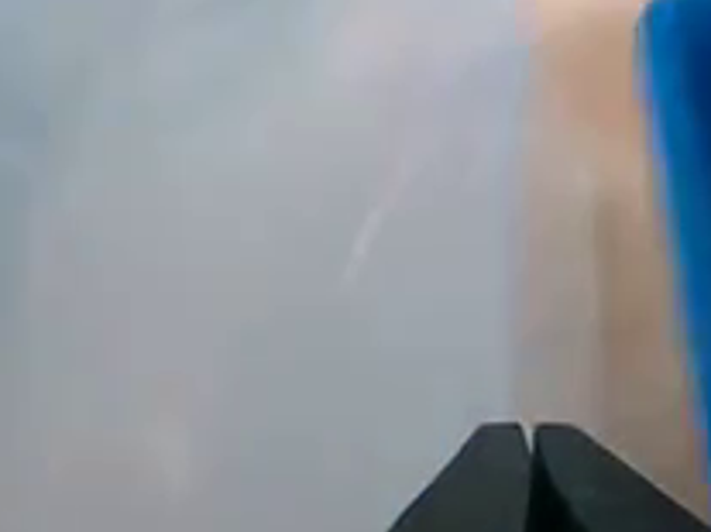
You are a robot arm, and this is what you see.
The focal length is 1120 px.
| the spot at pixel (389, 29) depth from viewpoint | 303 millimeters |
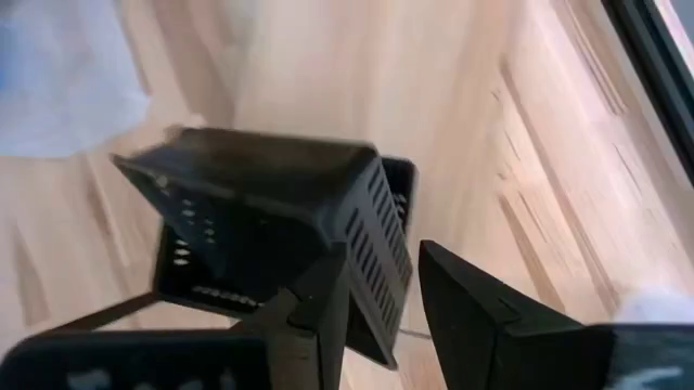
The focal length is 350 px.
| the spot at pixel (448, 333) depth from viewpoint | 81 millimeters |
